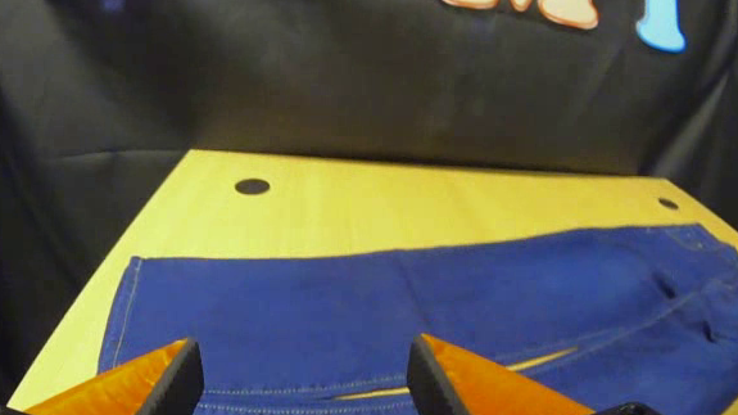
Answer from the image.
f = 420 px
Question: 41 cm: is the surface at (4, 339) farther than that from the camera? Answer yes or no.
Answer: Yes.

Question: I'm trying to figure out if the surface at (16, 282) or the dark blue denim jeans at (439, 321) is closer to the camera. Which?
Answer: The dark blue denim jeans at (439, 321), I think.

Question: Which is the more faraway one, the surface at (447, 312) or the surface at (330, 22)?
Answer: The surface at (330, 22) is the farther one.

